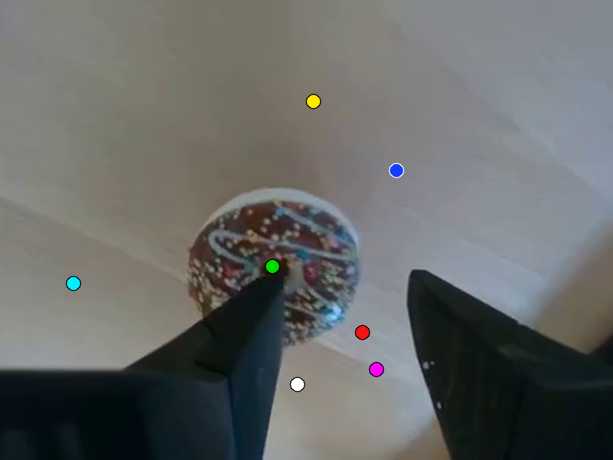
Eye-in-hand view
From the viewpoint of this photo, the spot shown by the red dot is 14.3 centimetres away.
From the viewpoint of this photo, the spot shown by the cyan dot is 12.0 centimetres away.
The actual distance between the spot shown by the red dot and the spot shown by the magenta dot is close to 1.9 centimetres.
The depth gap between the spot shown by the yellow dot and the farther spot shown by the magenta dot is 4.4 centimetres.
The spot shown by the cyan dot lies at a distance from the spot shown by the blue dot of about 9.9 centimetres.
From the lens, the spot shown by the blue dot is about 11.8 centimetres away.
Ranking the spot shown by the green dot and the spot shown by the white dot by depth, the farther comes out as the spot shown by the white dot.
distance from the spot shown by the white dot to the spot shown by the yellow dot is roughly 9.9 centimetres
